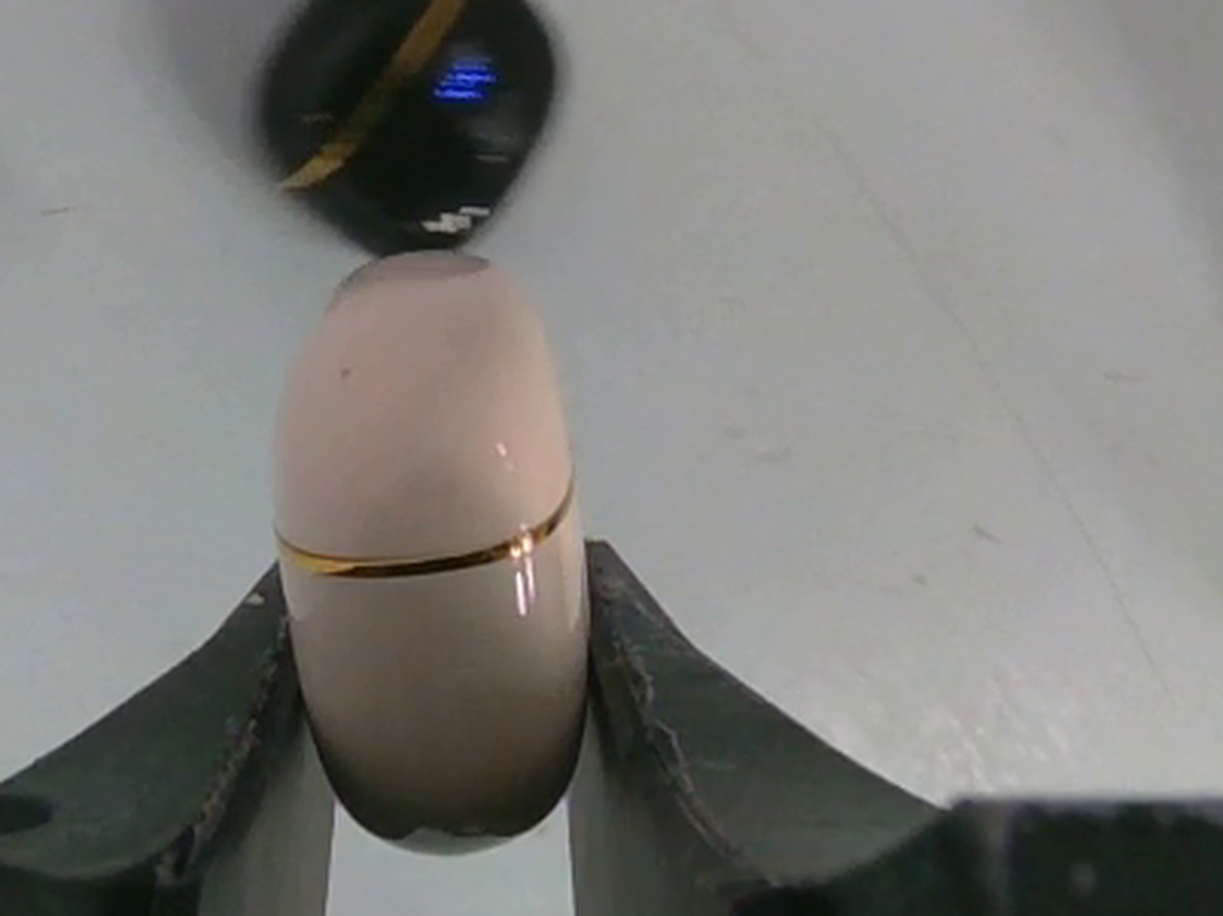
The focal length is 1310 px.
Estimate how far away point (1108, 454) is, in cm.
33.8
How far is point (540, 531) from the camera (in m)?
0.096
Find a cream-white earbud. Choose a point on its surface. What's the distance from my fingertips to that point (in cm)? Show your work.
Where the fingertips would meet: pixel (460, 571), depth ≈ 14.9 cm
Cream-white earbud: pixel (433, 576), depth ≈ 9.1 cm
Ahead = object depth − fingertip depth = 9.1 − 14.9 = -5.8 cm
Right of the fingertips ≈ -0.1 cm
Down from the fingertips ≈ -0.7 cm
Straight-line distance = √(ahead² + right² + down²) = √((-5.8)² + (-0.1)² + (-0.7)²) = 5.8 cm
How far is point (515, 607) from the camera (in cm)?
9.4
